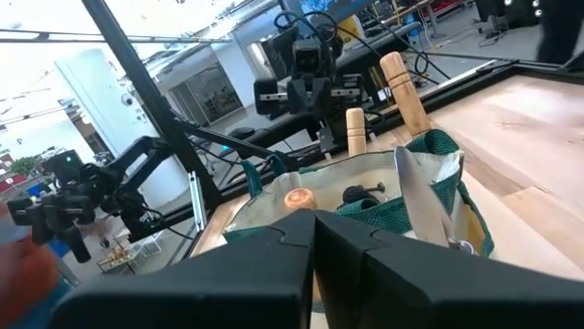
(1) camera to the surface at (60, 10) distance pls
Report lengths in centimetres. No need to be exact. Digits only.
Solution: 360
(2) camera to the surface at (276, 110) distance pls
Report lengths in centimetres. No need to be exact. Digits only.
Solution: 57
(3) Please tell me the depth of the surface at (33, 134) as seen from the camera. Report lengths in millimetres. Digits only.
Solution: 3706
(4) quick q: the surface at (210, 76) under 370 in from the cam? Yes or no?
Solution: Yes
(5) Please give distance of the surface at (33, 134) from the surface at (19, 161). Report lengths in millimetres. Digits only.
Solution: 356
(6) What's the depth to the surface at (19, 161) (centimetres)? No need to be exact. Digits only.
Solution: 356
